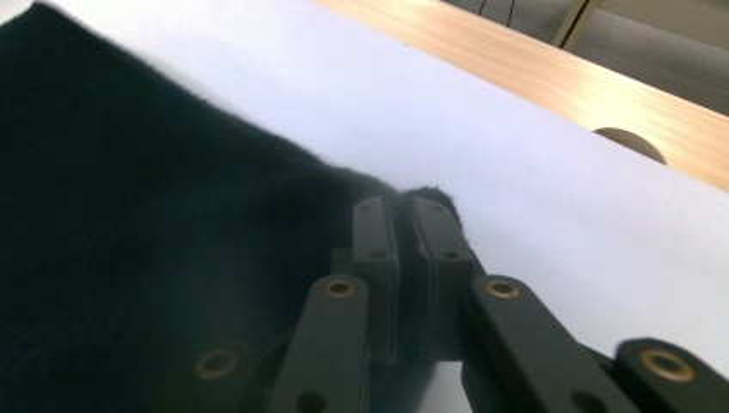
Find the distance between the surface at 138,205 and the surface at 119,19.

16.1 cm

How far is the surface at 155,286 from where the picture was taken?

13.8 cm

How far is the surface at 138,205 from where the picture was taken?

16.6 cm

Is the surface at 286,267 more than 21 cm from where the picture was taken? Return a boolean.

false

